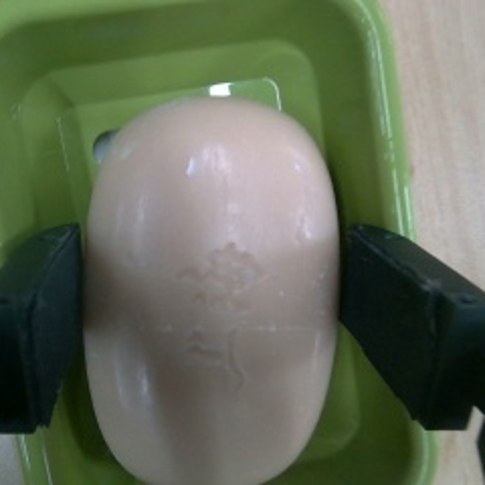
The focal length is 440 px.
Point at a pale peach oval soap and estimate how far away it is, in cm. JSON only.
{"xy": [213, 237], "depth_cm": 7.4}
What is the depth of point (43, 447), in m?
0.092
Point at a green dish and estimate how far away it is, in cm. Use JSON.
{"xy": [63, 65], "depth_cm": 10.1}
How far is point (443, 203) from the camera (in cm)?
13.1
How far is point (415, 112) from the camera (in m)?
0.128
